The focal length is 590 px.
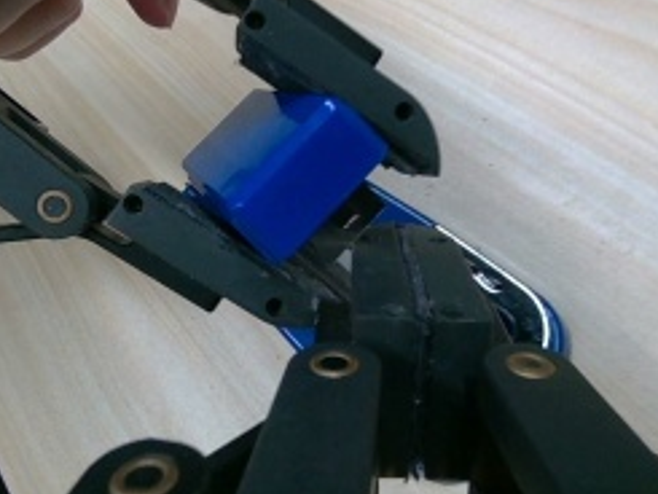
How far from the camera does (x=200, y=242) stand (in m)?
0.08

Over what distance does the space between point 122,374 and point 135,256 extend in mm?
128

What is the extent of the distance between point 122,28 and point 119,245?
0.23m

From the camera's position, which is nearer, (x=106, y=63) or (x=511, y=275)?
(x=511, y=275)

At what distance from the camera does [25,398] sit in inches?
8.32

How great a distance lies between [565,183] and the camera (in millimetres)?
176

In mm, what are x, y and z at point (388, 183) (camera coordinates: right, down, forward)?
(20, -21, 197)

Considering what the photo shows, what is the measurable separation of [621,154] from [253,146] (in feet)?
0.44

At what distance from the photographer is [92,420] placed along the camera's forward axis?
0.20 m

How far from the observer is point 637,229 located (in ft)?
0.54

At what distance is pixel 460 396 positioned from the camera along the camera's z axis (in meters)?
0.07

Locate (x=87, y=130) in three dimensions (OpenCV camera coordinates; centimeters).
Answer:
(-10.5, -5.1, 25.6)

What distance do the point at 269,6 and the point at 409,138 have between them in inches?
1.07

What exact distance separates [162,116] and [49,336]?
0.10 metres

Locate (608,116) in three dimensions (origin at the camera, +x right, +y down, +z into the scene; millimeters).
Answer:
(89, -41, 181)

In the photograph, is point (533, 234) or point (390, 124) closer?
point (390, 124)

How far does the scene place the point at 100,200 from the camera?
86 mm

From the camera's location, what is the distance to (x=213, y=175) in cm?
8.7

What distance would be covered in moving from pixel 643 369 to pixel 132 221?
13.3cm

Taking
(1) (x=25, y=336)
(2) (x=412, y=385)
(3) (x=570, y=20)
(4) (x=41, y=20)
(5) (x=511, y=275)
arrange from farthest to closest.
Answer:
(1) (x=25, y=336) → (3) (x=570, y=20) → (5) (x=511, y=275) → (4) (x=41, y=20) → (2) (x=412, y=385)

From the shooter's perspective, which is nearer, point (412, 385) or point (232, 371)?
point (412, 385)

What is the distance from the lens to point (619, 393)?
0.15 m

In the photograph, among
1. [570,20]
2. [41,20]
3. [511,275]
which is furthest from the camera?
[570,20]
